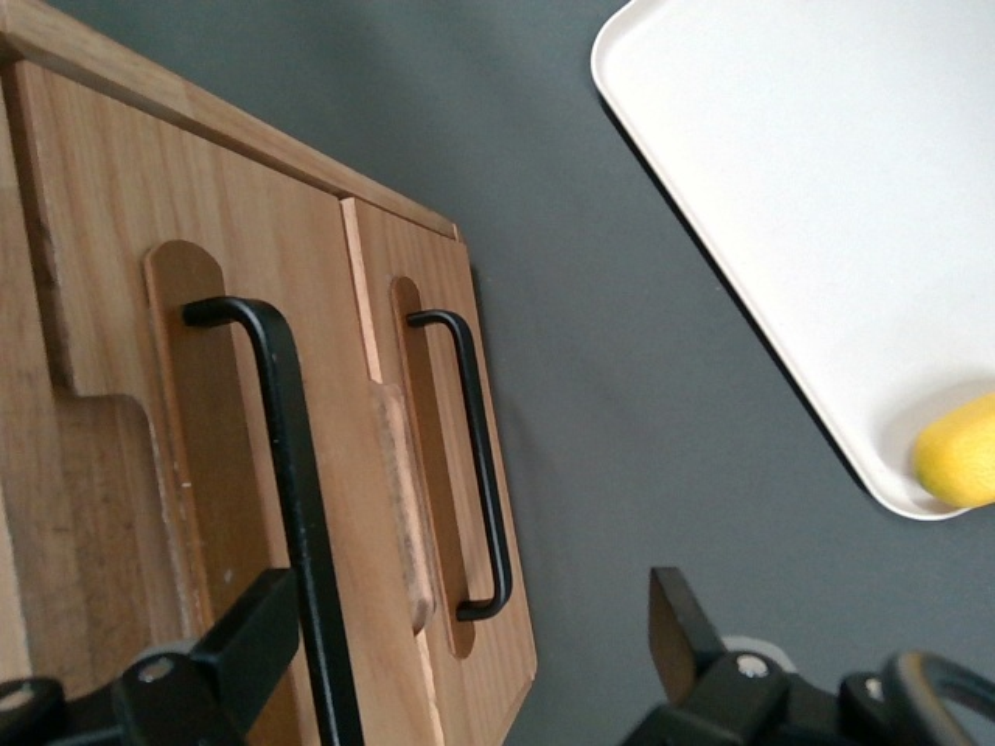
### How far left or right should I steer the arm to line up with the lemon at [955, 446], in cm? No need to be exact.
right 25 centimetres

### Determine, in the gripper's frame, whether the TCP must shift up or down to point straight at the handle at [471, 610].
down

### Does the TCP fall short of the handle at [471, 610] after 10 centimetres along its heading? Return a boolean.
true

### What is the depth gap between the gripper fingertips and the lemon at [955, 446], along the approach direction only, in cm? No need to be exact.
17 centimetres

